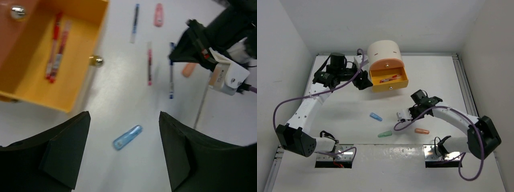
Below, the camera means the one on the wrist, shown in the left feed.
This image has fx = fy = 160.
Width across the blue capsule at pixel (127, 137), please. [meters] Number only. 0.024
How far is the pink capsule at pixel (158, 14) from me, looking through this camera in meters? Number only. 0.511
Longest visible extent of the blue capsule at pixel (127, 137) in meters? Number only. 0.089
